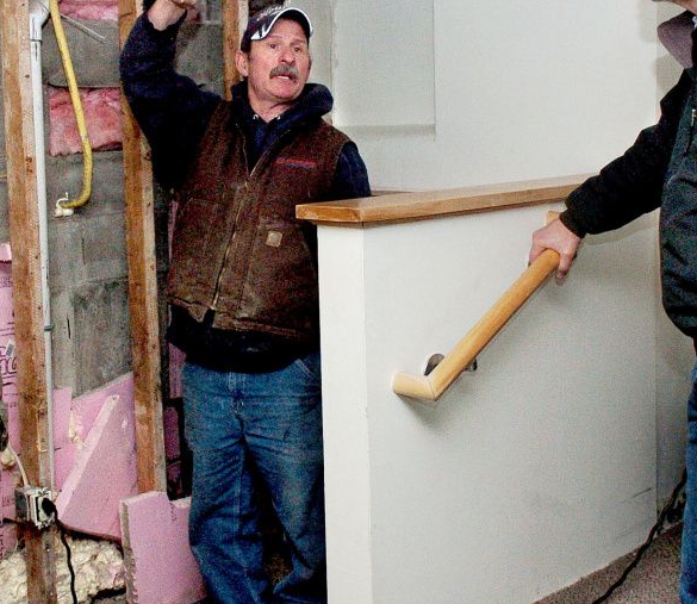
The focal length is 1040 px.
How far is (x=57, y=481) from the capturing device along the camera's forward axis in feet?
9.49

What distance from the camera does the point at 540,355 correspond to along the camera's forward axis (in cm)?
245

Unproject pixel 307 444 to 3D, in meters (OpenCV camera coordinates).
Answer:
(-0.10, 0.35, 2.58)

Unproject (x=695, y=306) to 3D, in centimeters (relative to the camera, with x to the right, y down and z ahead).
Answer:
(58, 1, 178)

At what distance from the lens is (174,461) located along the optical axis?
316 cm

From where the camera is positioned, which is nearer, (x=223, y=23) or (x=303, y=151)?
(x=303, y=151)

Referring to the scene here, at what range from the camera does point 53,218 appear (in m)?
2.77

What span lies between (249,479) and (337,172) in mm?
825

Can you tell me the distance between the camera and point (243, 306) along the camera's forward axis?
2.48 meters

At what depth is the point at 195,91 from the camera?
270 centimetres

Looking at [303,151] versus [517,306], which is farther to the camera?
[303,151]

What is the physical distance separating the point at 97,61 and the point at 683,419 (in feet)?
6.22

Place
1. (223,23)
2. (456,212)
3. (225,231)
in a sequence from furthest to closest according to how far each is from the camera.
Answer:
(223,23) > (225,231) > (456,212)

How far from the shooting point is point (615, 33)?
2.70m

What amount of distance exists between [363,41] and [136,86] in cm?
107

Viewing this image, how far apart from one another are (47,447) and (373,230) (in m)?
1.21

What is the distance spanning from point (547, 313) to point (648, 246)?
1.62ft

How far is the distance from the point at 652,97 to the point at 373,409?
1204 millimetres

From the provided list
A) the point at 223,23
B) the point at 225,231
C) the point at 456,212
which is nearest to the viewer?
the point at 456,212

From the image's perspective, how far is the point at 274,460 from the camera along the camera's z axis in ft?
8.52

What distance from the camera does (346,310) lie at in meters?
2.03

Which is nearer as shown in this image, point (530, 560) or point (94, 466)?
point (530, 560)

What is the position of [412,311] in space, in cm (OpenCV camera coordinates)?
(13, 2, 210)
